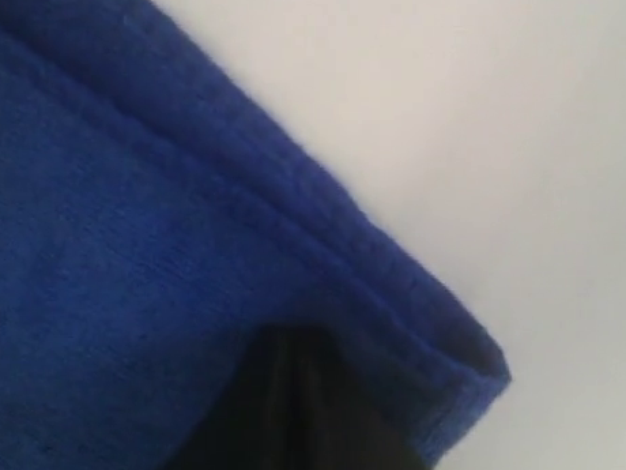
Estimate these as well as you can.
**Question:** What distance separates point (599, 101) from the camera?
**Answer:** about 10.0 cm

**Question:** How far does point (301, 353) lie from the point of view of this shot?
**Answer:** about 10.6 cm

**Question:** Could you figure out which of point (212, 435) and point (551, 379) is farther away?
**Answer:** point (551, 379)

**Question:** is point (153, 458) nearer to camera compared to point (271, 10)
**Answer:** nope

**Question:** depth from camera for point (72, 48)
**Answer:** about 9.6 cm

